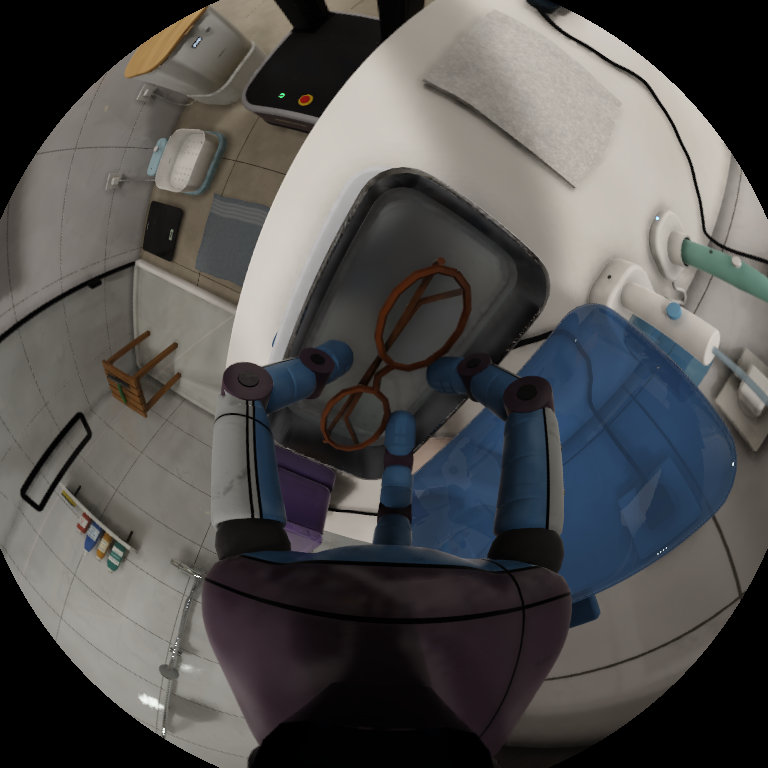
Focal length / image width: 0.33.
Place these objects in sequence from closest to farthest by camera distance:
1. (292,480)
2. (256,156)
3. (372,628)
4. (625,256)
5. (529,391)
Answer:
(372,628), (529,391), (625,256), (292,480), (256,156)

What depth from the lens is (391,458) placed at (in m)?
0.137

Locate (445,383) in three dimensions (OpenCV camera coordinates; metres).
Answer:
(0.029, 0.000, 0.114)

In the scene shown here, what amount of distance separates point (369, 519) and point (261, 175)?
4.197 feet

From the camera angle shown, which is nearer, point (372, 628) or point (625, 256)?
point (372, 628)

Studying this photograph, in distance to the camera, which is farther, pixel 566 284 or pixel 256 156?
pixel 256 156

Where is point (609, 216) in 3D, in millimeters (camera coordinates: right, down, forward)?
(219, -163, 134)

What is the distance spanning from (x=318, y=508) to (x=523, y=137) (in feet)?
1.473

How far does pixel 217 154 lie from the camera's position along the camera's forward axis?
59.1cm

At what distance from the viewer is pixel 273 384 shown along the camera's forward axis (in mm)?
80

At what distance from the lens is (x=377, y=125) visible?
12.1cm

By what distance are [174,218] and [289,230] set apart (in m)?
1.338

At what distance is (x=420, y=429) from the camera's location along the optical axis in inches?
6.53

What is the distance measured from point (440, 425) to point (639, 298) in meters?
0.206

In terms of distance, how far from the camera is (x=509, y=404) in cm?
7.4

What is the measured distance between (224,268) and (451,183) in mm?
1217

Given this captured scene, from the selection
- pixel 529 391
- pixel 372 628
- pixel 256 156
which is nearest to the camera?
pixel 372 628

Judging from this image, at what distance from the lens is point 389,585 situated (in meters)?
0.023

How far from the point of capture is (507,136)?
115 millimetres

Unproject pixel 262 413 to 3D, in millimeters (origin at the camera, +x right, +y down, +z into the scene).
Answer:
(-36, 9, 68)

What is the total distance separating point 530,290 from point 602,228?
0.556 feet

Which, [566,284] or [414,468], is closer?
[566,284]

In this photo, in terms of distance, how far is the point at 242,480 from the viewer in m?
0.050
